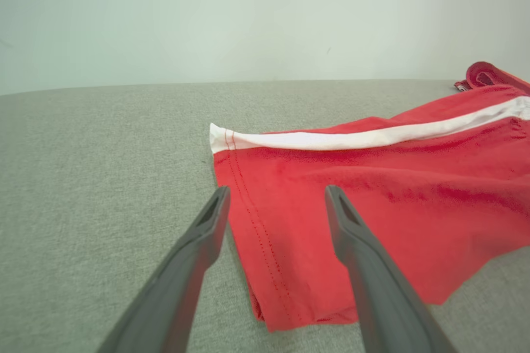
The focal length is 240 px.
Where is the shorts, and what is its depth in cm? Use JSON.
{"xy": [377, 196], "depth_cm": 17.5}
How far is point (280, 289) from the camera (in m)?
0.12
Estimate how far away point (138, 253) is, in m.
0.14
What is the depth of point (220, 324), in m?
0.12
